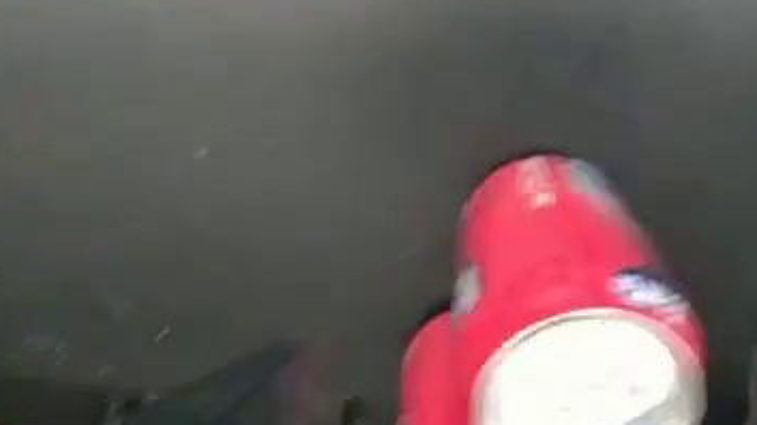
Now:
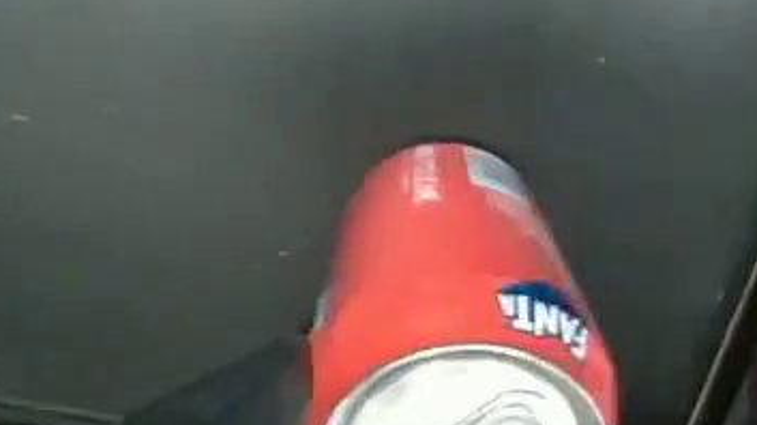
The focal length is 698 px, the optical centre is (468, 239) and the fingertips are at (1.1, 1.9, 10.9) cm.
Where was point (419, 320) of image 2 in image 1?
[549, 295]
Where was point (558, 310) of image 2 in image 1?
[652, 283]
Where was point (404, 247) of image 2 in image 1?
[526, 241]
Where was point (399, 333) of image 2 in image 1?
[537, 305]
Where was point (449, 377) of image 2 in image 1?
[574, 336]
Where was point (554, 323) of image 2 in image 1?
[649, 293]
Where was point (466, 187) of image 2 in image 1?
[571, 191]
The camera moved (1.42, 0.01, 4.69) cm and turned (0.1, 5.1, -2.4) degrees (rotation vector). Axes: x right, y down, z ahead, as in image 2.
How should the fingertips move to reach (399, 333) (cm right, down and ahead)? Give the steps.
Match in image 1: (537, 305)
Lens distortion: small
Without the rotation = (537, 305) rotated by (-0.1, -5.1, 2.4) degrees = (472, 307)
Parallax in x = 472 - 399 = 73 px
Pixels from centre = 472 - 468 = 4 px
Depth = (focal length × move right - pixels from centre × move ahead) / parallax = (698 × 1.42 - 4 × 4.69) / 73 = (991.16 - 18.76) / 73 = 972.4 / 73 = 13.3 cm
Right of the camera = (x - centre x) × depth / focal length = (399 - 468) × 13.3 / 698 = -1.3 cm
Down from the camera = (y - centre y) × depth / focal length = (333 - 239) × 13.3 / 698 = 1.8 cm
From the fingertips = (right, down, depth) - fingertips = (-1.3, 1.8, 13.3) - (1.1, 1.9, 10.9) = (-2.4, -0.1, 2.4) cm
Is that point where the fingertips would close? no
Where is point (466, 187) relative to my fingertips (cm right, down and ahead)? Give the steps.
Match in image 1: (571, 191)
Lens distortion: small
Without the rotation = (571, 191) rotated by (-0.1, -5.1, 2.4) degrees = (510, 196)
Parallax in x = 510 - 466 = 44 px
Pixels from centre = 510 - 468 = 42 px
Depth = (focal length × move right - pixels from centre × move ahead) / parallax = (698 × 1.42 - 42 × 4.69) / 44 = (991.16 - 196.98) / 44 = 794.18 / 44 = 18.0 cm
Right of the camera = (x - centre x) × depth / focal length = (466 - 468) × 18.0 / 698 = -0.1 cm
Down from the camera = (y - centre y) × depth / focal length = (187 - 239) × 18.0 / 698 = -1.3 cm
From the fingertips = (right, down, depth) - fingertips = (-0.1, -1.3, 18.0) - (1.1, 1.9, 10.9) = (-1.2, -3.2, 7.1) cm
Is that point where the fingertips would close? no
